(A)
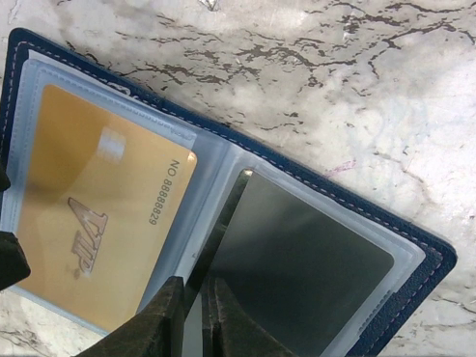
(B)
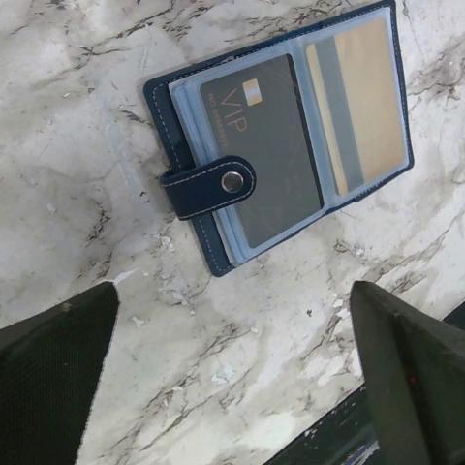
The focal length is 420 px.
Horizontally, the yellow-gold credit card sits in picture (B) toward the right.
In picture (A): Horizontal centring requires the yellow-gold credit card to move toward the right.
